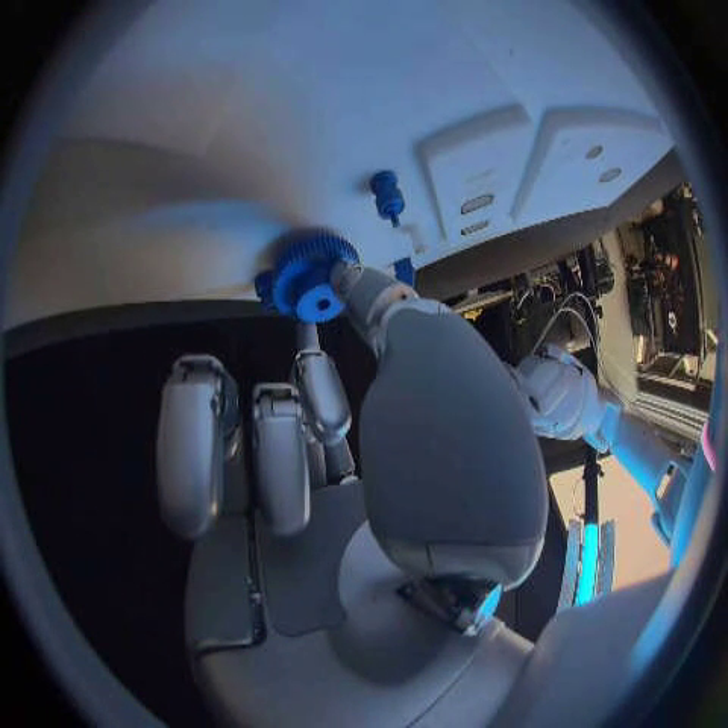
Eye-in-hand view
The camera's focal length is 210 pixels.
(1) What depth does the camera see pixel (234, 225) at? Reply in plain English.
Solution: I'd say 0.081 meters.
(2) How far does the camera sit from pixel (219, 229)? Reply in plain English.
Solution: It's about 0.078 meters away.
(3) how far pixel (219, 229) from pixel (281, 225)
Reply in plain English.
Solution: roughly 0.033 meters
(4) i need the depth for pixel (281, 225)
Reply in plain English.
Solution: 0.096 meters or so.
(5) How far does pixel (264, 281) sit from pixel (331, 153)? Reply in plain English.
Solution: Straight line: 0.094 meters.
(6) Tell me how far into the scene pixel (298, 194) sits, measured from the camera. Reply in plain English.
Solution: Somewhere near 0.081 meters.
